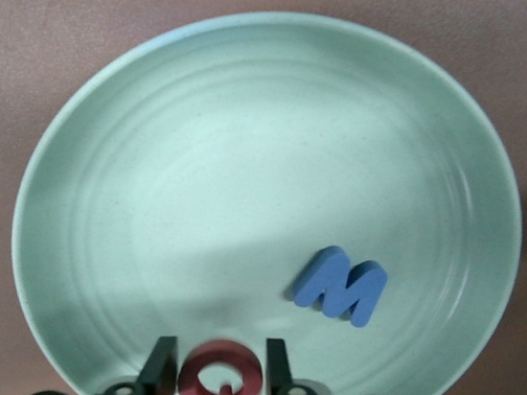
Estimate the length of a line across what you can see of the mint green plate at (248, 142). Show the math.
True span ≈ 18.5 cm
Edges: (17, 197), (520, 221)
Span in pixels = √((520 - 17)² + (221 - 197)²) = 504 px
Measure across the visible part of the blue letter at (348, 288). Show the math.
True span ≈ 3.6 cm
Edges: (304, 270), (378, 300)
Span in pixels = √((378 - 304)² + (300 - 270)²) = 80 px
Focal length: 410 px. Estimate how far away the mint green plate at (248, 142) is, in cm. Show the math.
Depth = focal length · true span / span in pixels = 410 · 18.5 / 504 = 15.0 cm
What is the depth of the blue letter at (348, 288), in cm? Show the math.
Depth = focal length · true span / span in pixels = 410 · 3.6 / 80 = 18.4 cm
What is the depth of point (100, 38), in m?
0.151
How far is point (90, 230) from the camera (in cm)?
17.3
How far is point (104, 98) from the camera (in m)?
0.139
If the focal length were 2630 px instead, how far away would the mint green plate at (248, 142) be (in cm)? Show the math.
Depth = focal length · true span / span in pixels = 2630 · 18.5 / 504 = 96.5 cm
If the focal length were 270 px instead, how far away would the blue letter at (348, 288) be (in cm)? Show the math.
Depth = focal length · true span / span in pixels = 270 · 3.6 / 80 = 12.2 cm
